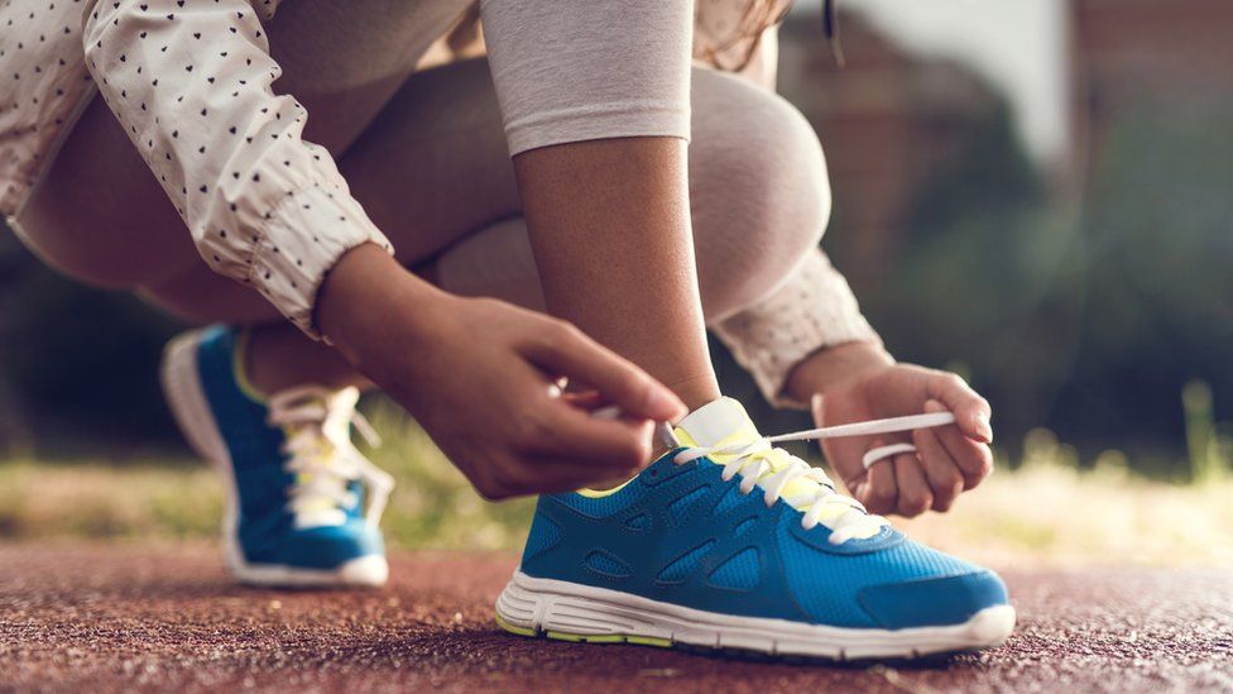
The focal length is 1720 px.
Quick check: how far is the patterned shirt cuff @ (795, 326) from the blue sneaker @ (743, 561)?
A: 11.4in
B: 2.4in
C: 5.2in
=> A: 11.4in
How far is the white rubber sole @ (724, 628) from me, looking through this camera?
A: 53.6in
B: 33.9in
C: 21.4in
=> B: 33.9in
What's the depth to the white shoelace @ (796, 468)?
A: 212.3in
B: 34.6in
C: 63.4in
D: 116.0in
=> B: 34.6in
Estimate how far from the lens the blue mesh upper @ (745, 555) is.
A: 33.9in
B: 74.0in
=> A: 33.9in
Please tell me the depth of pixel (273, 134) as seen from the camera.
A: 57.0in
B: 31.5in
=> B: 31.5in
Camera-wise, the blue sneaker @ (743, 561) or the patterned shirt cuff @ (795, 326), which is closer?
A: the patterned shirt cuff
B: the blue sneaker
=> B: the blue sneaker
